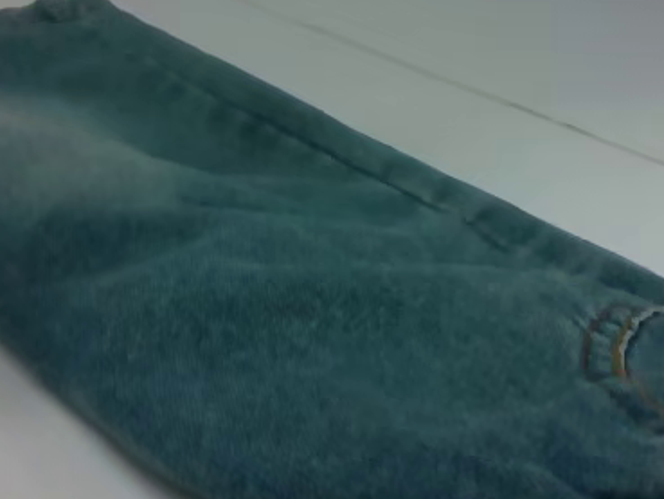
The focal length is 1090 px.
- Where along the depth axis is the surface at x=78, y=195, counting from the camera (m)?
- 0.328 m
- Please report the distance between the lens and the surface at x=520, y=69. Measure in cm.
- 58.9 cm
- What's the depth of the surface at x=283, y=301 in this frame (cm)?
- 28.7 cm
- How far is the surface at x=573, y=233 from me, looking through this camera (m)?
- 0.405 m
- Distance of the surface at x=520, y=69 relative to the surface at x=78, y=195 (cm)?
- 32.7 cm
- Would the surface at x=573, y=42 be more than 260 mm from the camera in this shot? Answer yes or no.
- yes
